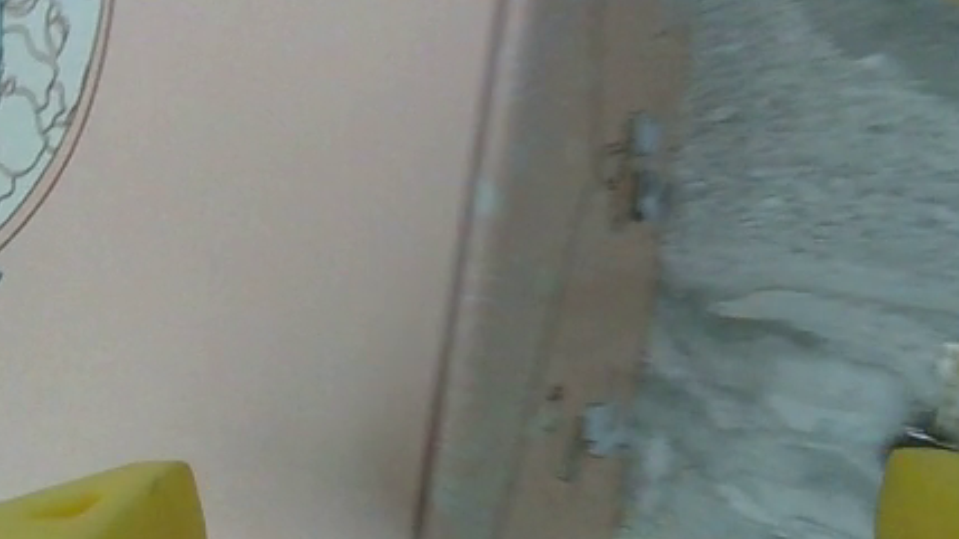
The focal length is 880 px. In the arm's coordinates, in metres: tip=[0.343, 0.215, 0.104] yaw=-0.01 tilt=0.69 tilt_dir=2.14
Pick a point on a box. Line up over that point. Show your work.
Box: pixel (551, 303)
Going straight down, the gripper lands at: (722, 392)
Error right in the image: about -0.010 m
Error up in the image: about 0.020 m
Image right, in the arm's axes = (cos(yaw), sin(yaw)) = (cos(-0.01), sin(-0.01)) = (1.000, -0.010)
Image up, in the arm's axes = (-sin(yaw), cos(yaw)) = (0.010, 1.000)
Move = error right * image right + error up * image up = -0.010 * (1.000, -0.010) + 0.020 * (0.010, 1.000) = (-0.010, 0.020) m
New position = tip + move = (0.343, 0.215) + (-0.010, 0.020) = (0.333, 0.235) m
Length of the move = sqrt((-0.010)^2 + 0.020^2) = 0.022 m
Already lined up (within 0.02 m)? 0.022 >= 0.02, so no
